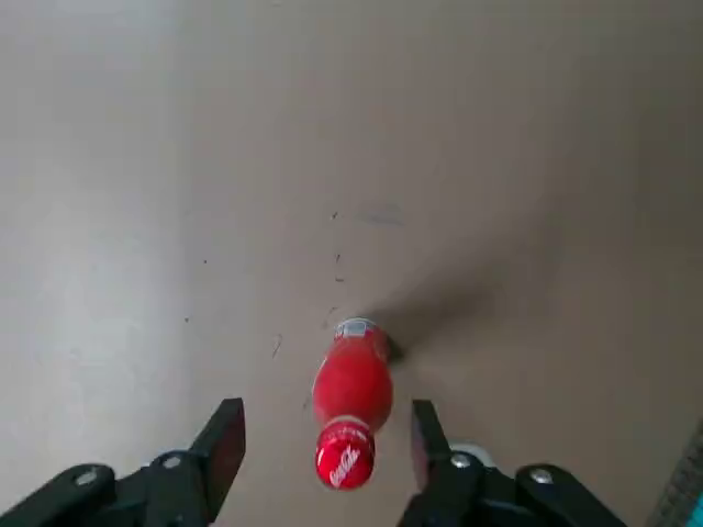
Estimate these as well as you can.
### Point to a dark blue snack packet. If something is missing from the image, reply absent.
absent

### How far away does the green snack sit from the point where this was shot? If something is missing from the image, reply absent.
absent

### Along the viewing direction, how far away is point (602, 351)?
36.0 centimeters

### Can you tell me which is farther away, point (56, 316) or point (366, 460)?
point (56, 316)

